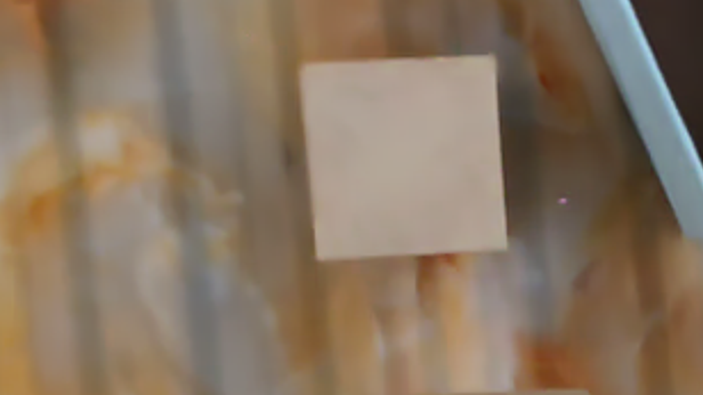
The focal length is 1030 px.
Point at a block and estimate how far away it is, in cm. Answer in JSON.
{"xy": [405, 156], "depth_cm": 30.5}
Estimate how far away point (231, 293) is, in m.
0.364
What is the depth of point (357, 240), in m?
0.306
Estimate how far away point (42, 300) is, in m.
0.364
